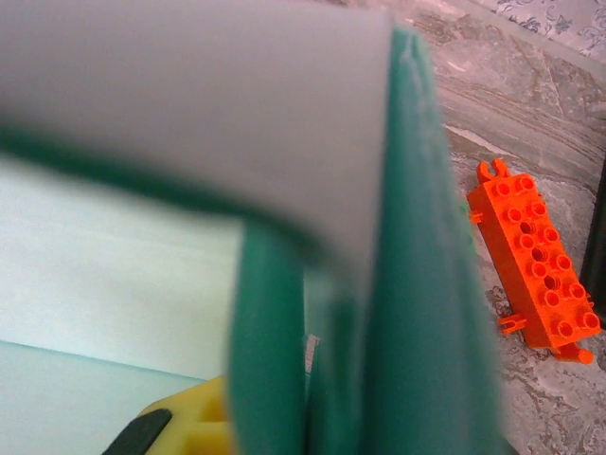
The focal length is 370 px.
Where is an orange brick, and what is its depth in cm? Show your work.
Position in the image: (535, 261)
Edge pixels: (490, 163), (563, 359)
Size in pixels = √((563 − 490)² + (359 − 163)²) = 209 px
Physical size ≈ 11.9 cm
Depth = focal length × physical size / size in pixels = 370 × 11.9 / 209 = 21.1 cm
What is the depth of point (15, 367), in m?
0.163
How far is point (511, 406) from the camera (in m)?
0.197
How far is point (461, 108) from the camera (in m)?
0.253
